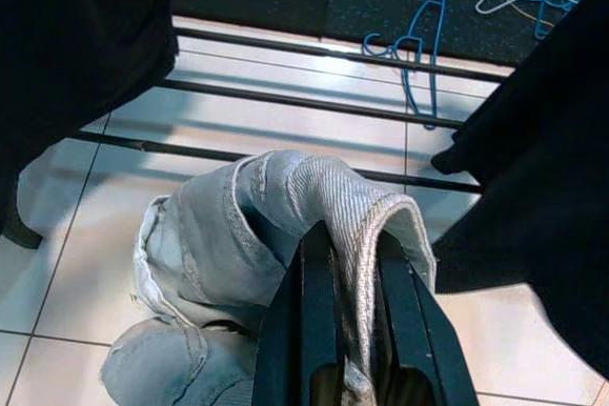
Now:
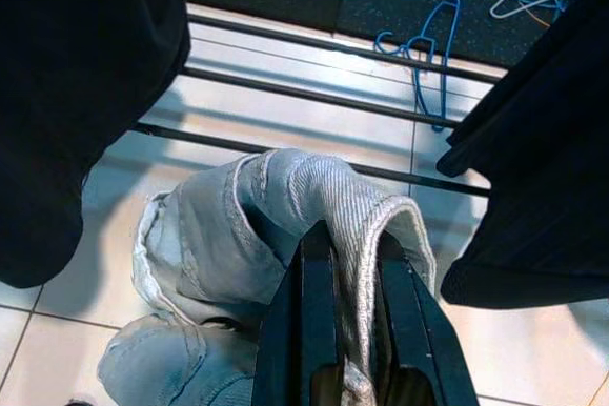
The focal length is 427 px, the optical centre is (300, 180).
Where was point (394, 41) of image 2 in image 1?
[382, 42]
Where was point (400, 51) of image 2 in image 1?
[388, 51]
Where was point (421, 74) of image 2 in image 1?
[410, 73]
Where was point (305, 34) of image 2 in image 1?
[292, 40]
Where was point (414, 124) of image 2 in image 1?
[406, 125]
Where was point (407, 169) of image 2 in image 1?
[401, 171]
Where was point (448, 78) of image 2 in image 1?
[437, 76]
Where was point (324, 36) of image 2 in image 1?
[312, 41]
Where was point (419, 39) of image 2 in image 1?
[406, 39]
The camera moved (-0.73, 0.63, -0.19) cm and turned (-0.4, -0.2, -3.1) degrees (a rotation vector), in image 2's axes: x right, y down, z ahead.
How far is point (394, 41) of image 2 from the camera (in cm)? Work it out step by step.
Match in image 1: (382, 42)
Lens distortion: small
Without the rotation = (382, 42) rotated by (0.4, 0.2, 3.1) degrees = (391, 43)
Shift in x = 391 - 394 = -3 px, too small to triangulate
Depth by eye ≈ 86.5 cm
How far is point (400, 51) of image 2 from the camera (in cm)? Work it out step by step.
Match in image 1: (388, 51)
Lens distortion: small
Without the rotation = (388, 51) rotated by (0.4, 0.2, 3.1) degrees = (397, 53)
Shift in x = 397 - 400 = -3 px, too small to triangulate
Depth by eye ≈ 85.7 cm
